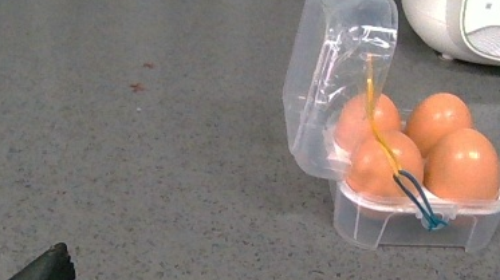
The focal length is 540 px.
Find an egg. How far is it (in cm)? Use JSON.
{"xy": [463, 164], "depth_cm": 29.2}
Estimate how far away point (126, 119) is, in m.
0.42
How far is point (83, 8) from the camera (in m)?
0.64
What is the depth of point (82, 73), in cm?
48.6
